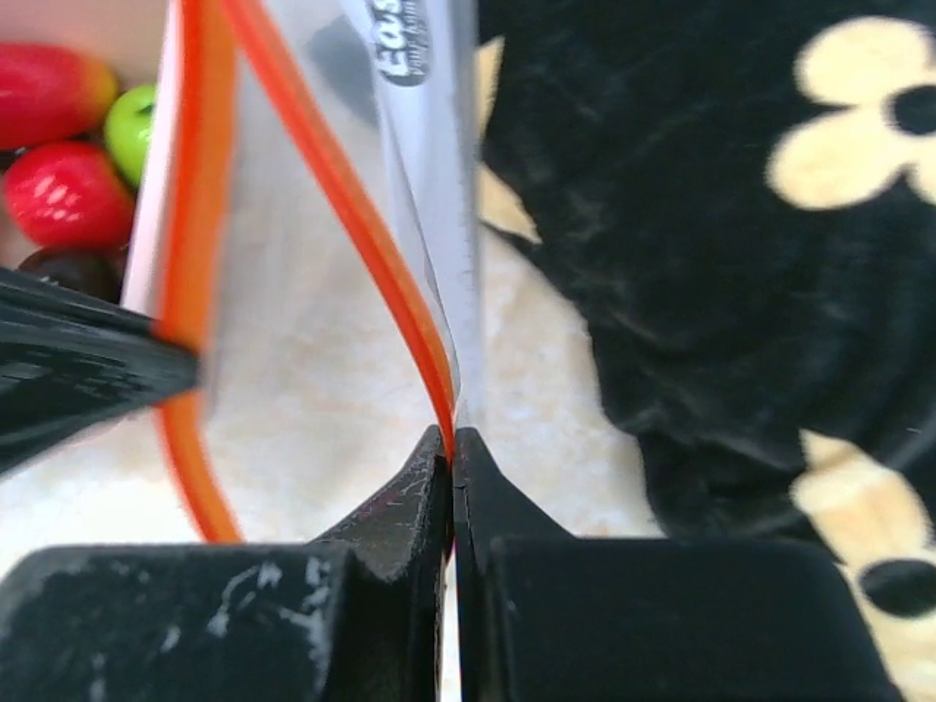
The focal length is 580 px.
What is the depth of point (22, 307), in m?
0.126
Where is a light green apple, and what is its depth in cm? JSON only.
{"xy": [127, 125], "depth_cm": 38.0}
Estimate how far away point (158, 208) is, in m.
0.283
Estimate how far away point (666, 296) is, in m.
0.296
